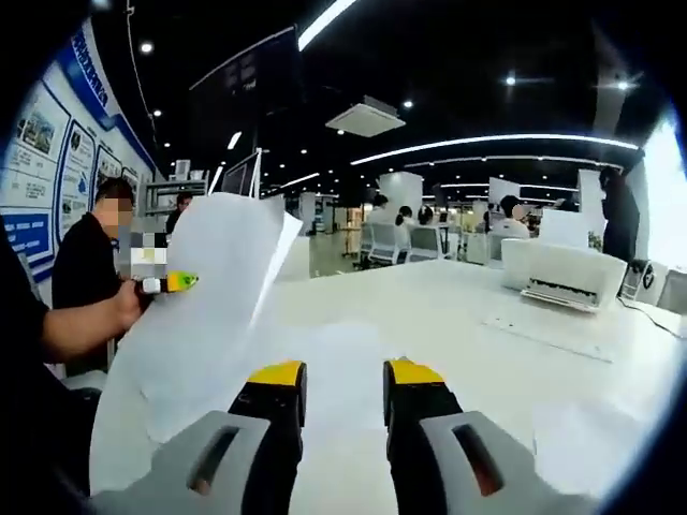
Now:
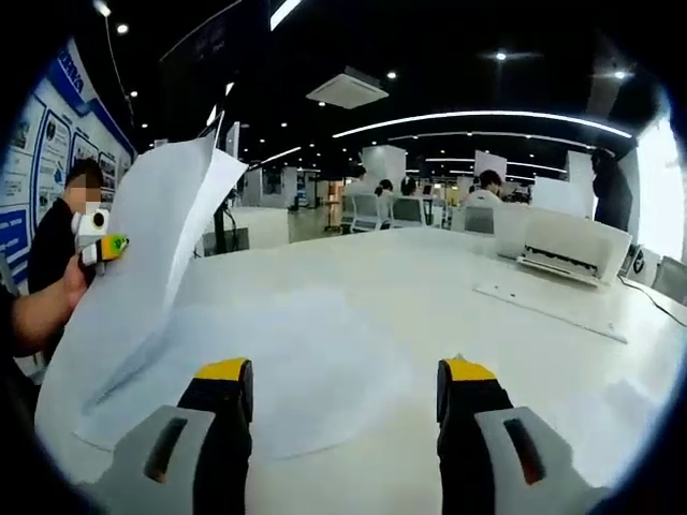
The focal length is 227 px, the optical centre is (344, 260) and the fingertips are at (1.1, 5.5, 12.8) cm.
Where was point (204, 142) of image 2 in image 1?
[272, 202]
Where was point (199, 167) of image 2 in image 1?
[271, 229]
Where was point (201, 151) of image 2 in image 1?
[270, 212]
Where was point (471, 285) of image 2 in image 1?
[476, 318]
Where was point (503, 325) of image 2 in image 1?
[500, 350]
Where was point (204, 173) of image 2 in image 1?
[278, 235]
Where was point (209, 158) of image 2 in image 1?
[281, 221]
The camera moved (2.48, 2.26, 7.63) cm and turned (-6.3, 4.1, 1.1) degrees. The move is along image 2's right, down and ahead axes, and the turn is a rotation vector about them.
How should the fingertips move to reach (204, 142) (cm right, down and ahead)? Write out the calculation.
Same point in image 1: (272, 202)
Lens distortion: too large to triangulate
Depth by eye ≈ 15.0 cm
Right of the camera ≈ -12.3 cm
Down from the camera ≈ -10.4 cm
From the fingertips = (right, down, depth) - fingertips = (-12.3, -10.4, 15.0) - (1.1, 5.5, 12.8) = (-13.4, -15.9, 2.2) cm
Between the fingers? no
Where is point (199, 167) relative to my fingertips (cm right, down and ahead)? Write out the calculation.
Same point in image 1: (271, 229)
Lens distortion: too large to triangulate
Depth by eye ≈ 14.7 cm
Right of the camera ≈ -12.0 cm
Down from the camera ≈ -7.7 cm
From the fingertips = (right, down, depth) - fingertips = (-12.0, -7.7, 14.7) - (1.1, 5.5, 12.8) = (-13.1, -13.2, 1.9) cm
Between the fingers? no
